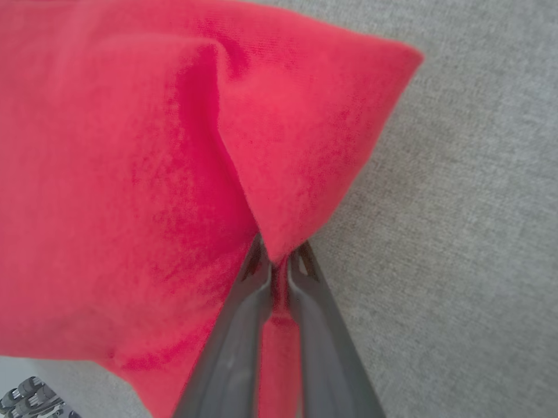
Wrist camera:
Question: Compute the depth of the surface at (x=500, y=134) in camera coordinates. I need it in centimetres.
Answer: 8.1 centimetres.

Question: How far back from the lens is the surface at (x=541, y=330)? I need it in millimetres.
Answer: 77 millimetres.

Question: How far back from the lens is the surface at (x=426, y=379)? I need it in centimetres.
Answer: 8.7 centimetres.

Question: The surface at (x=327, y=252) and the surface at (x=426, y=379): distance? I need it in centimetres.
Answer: 5.0 centimetres.

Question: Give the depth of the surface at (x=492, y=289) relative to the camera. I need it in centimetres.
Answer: 8.1 centimetres.

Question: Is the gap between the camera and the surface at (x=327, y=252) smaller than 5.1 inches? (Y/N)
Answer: Y.

